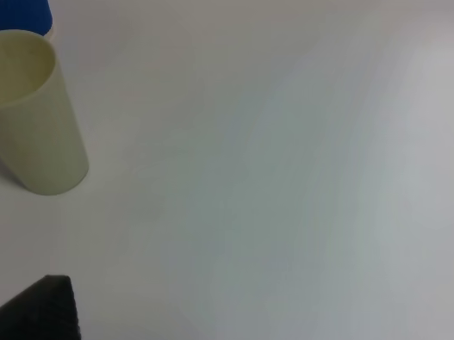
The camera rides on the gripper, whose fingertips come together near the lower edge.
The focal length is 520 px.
**Question:** What is the separation between the fingertips and the blue cup at column 21, row 2?
**Answer:** Around 42.0 centimeters, I'd say.

**Question:** Determine the left-right offset of the pale green cup at column 34, row 110 from the fingertips.
**Answer:** 14.7 centimeters to the left to line up with the pale green cup at column 34, row 110.

**Question:** Please estimate how far the pale green cup at column 34, row 110 lies ahead of the gripper tips along its pointing axis.
**Answer:** It's 21.7 centimeters.

